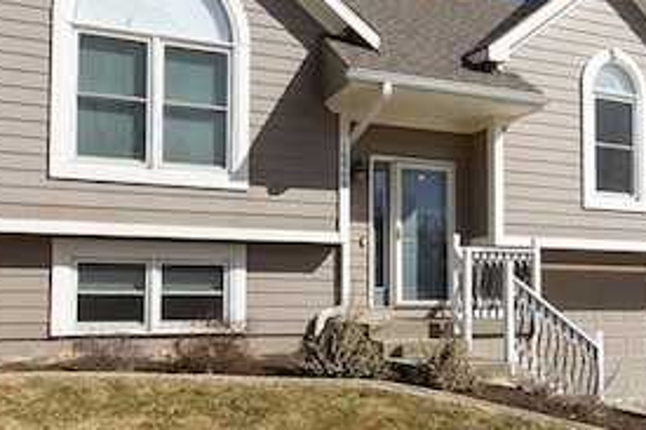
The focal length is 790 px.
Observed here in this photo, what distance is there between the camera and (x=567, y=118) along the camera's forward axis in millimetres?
11435

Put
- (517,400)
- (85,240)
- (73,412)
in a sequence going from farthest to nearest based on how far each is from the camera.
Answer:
(85,240)
(517,400)
(73,412)

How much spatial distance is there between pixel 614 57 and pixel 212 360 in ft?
25.4

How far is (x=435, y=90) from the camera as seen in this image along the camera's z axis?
9.70m

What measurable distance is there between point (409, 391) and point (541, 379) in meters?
2.42

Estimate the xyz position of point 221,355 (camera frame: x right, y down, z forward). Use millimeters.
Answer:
(-1035, 1475, 8278)

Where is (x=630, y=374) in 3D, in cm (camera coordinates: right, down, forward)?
(492, 255, 1223)

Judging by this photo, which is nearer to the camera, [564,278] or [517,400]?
[517,400]

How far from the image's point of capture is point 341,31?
32.8ft

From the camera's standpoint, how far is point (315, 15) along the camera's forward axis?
9.93 meters

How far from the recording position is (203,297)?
934 centimetres

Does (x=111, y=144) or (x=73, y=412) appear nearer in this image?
(x=73, y=412)

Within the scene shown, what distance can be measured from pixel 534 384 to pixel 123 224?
190 inches

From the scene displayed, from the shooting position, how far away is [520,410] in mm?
6949

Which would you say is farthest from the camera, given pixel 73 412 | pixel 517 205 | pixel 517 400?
pixel 517 205

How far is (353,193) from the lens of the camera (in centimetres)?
1070

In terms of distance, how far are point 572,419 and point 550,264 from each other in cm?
465

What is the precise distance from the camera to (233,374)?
7.79 meters

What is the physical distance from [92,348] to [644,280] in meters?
8.58

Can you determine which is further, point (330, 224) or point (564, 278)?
point (564, 278)

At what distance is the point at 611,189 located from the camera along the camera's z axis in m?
11.7

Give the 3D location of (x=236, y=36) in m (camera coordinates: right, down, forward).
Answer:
(-1.00, -2.08, 9.54)

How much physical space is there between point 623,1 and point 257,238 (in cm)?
699
